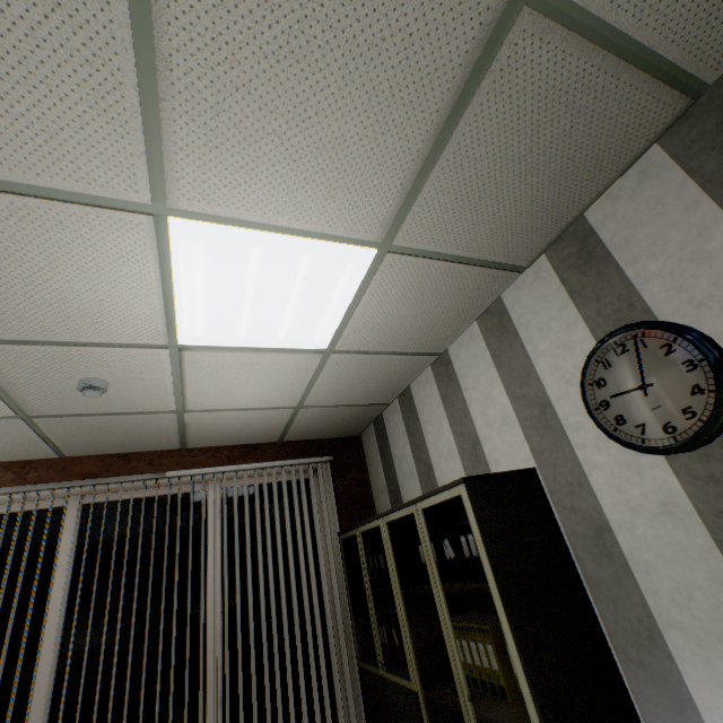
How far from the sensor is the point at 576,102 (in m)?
1.38

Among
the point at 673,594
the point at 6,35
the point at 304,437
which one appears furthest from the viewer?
the point at 304,437

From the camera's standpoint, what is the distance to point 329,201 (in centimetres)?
154

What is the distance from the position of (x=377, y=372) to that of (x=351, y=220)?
1.61 metres

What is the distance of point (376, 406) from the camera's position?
3.78 metres

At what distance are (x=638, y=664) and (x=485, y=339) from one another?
184 cm

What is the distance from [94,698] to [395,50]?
179 inches

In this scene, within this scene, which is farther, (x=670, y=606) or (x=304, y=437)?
(x=304, y=437)

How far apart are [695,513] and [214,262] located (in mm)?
2334

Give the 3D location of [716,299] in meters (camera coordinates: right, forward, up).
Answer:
(1.39, 1.42, 0.24)

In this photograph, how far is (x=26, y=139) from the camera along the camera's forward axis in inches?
44.9

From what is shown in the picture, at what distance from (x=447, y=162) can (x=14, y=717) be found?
464cm

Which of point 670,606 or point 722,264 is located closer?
point 722,264

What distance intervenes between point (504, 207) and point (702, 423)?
48.2 inches

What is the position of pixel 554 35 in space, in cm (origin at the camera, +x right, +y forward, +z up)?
(62, 117, 106)

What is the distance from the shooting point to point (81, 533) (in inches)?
130

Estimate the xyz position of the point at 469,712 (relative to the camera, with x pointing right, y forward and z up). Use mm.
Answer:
(552, 1850, -1795)

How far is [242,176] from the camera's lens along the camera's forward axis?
138 centimetres

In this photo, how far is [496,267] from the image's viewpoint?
85.5 inches

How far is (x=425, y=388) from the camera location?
3.25m

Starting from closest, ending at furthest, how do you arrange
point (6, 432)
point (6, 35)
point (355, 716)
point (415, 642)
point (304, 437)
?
point (6, 35) < point (415, 642) < point (6, 432) < point (355, 716) < point (304, 437)

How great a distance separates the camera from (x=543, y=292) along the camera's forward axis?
2135 mm
